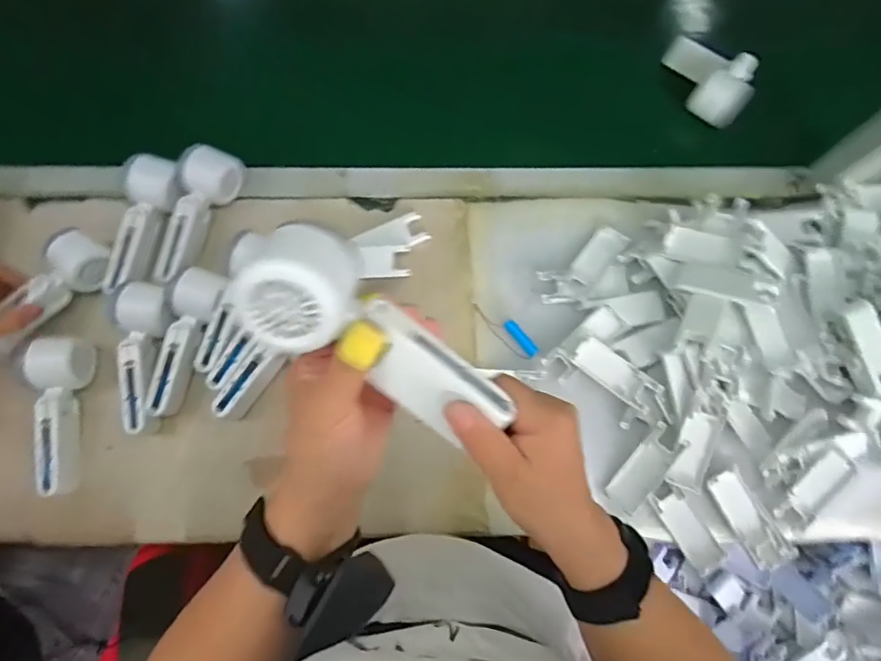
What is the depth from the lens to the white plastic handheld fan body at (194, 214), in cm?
63.7
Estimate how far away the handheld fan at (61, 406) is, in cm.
57.7
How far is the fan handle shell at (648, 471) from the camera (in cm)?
59.4
